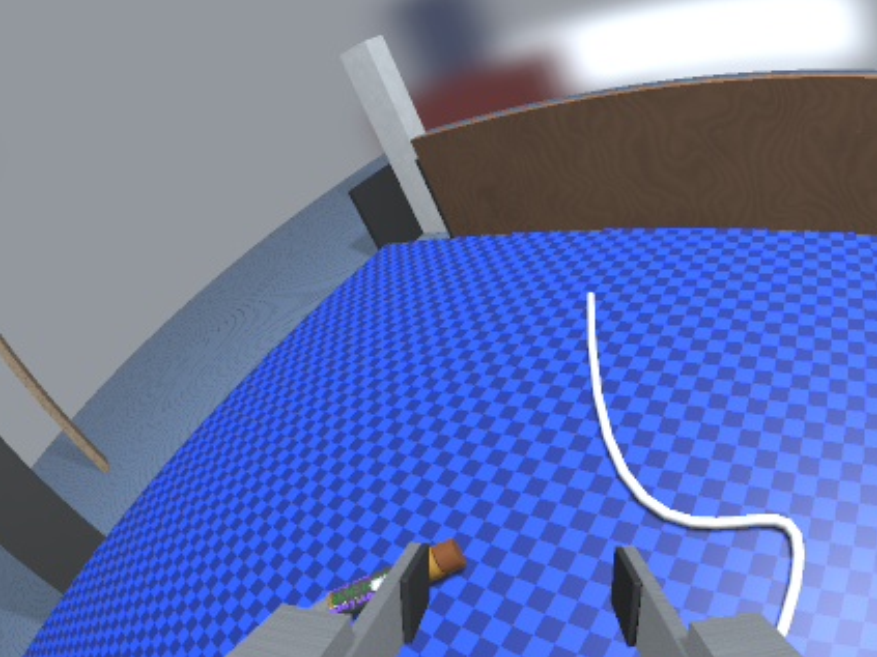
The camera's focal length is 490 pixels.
Gripper pointing at the marker at [363, 589] with under 5 cm of offset from its axis? Reply YES or NO. -> NO
Looking at the image, is pixel [448, 421] situated on the gripper's left or right? -> left
What is the forward (approach-axis) distance from the jaw tips to the marker at [363, 589]? -> 10.6 cm
How much reach is still needed along the approach axis to get level with pixel [473, 490]? -> 16.0 cm
How deep is pixel [222, 558] relative to the fingertips, in the gripper's pointing direction? -> 17.6 cm
For alignment with pixel [222, 558], what lateral step should the arm take? -> left by 23.1 cm
Forward gap along the approach axis between gripper tips and pixel [448, 421]? -> 21.4 cm
